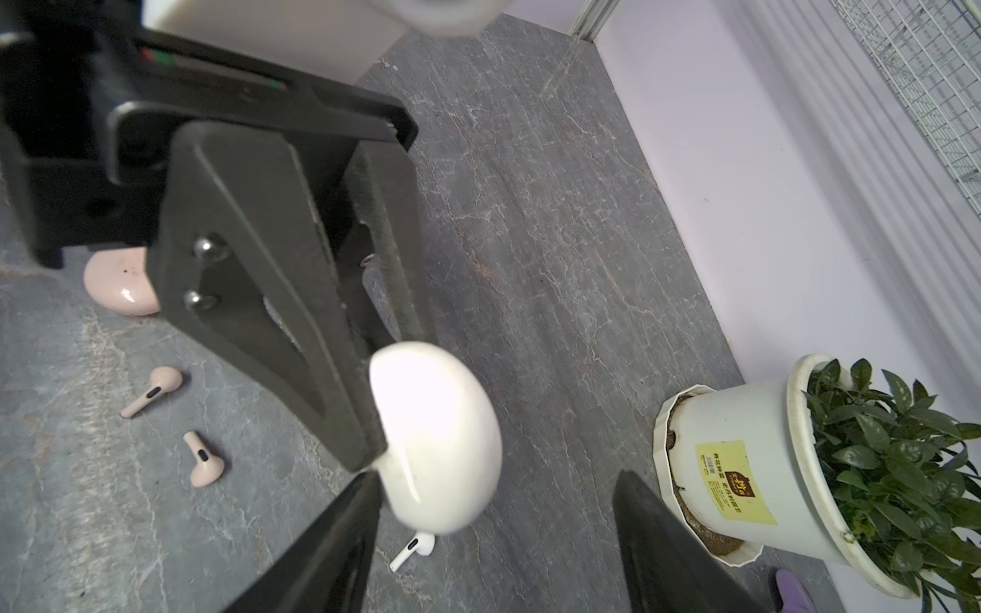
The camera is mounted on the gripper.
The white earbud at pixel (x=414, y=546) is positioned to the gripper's left.
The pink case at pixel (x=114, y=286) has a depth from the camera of 21.1 cm.
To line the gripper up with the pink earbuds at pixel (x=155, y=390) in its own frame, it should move 20.4 cm to the left and 5.0 cm down.
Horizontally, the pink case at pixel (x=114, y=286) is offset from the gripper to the left.
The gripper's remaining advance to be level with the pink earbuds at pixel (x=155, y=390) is 9.7 cm.
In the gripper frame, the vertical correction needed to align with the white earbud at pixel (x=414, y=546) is 16.3 cm down.
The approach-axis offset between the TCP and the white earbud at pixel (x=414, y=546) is 7.9 cm.
